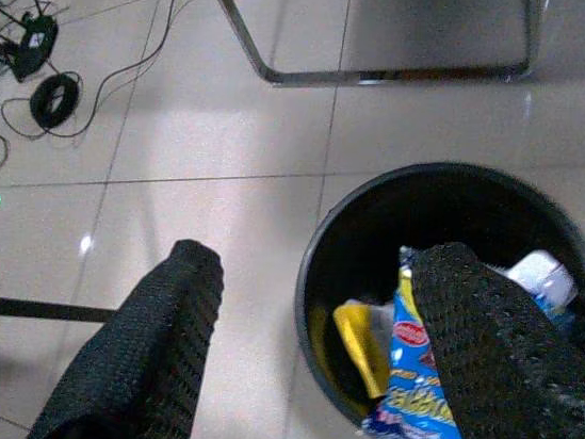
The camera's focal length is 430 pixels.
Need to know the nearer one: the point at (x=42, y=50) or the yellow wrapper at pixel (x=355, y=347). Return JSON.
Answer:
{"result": "yellow wrapper at pixel (x=355, y=347)"}
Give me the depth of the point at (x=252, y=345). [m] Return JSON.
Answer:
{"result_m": 0.692}
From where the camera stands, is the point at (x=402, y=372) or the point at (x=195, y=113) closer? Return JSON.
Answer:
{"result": "point at (x=402, y=372)"}
